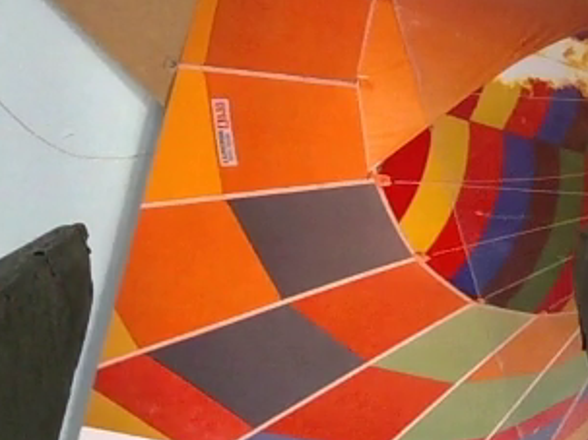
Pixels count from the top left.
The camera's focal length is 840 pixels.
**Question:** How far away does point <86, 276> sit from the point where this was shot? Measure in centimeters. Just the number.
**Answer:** 15.3

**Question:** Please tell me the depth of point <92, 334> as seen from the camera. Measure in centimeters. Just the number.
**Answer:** 28.0

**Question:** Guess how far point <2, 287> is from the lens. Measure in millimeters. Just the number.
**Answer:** 115

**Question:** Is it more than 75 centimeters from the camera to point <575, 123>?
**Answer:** no

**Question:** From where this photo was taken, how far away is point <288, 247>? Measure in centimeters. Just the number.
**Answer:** 29.6

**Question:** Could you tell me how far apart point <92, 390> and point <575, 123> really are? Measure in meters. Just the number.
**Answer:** 0.203

